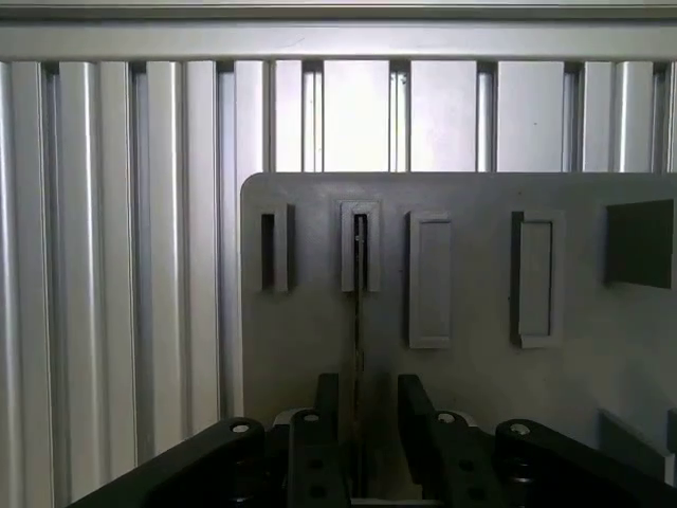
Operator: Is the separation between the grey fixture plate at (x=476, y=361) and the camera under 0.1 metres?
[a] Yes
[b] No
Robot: b
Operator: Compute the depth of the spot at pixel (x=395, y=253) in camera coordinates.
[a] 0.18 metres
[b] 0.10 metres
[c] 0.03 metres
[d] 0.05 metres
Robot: a
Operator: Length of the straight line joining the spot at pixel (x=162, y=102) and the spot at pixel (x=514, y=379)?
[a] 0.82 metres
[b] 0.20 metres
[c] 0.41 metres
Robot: b
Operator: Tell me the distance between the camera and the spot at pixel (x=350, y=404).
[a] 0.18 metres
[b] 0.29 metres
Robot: a
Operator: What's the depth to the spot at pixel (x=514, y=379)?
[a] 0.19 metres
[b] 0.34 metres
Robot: a
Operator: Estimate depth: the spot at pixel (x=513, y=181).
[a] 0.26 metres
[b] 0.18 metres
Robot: b
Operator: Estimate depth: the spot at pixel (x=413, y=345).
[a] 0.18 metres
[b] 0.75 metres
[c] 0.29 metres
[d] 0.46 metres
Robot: a
